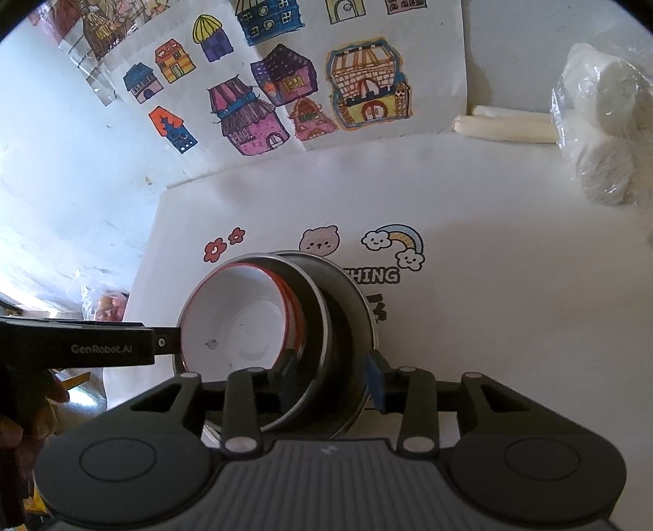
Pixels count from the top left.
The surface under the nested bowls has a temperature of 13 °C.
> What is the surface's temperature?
13 °C
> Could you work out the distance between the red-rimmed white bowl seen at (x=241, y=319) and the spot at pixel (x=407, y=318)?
roughly 4.8 inches
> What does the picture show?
A black gripper reaches toward nested bowls on a white surface with cartoon prints, near a sheet of colorful house drawings and some plastic-wrapped white items.
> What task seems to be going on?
Bowls are being nested together or sorted on a table.
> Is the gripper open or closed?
It is open.
